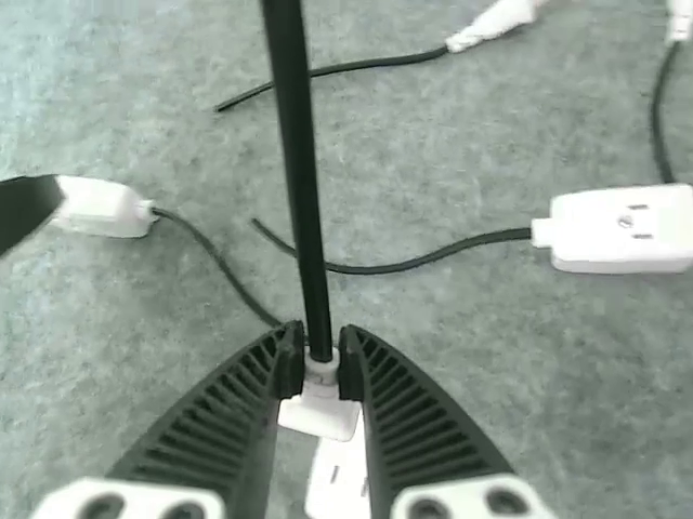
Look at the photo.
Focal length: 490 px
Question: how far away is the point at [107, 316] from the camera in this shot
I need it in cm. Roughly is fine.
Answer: 24 centimetres

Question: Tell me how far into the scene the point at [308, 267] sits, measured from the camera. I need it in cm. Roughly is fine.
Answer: 11 centimetres

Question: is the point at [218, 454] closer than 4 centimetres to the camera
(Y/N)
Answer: N

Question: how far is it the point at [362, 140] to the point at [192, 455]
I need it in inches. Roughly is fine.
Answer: 7 inches

